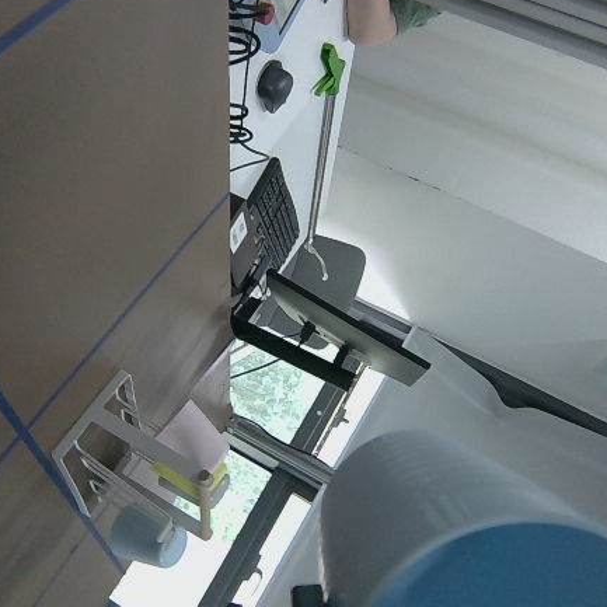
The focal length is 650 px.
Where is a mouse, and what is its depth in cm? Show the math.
Pixel: (276, 82)
Edges: (260, 97), (286, 72)
Size in the image = sqrt((286 - 260)^2 + (97 - 72)^2) = 36 px
True size: about 5.9 cm
Depth = focal length * true size / size in the image = 650 * 5.9 / 36 = 106.5 cm
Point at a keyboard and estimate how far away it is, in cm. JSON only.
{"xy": [271, 203], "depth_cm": 135.4}
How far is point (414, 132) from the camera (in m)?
2.538
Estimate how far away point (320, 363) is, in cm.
132.3
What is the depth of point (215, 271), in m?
0.978
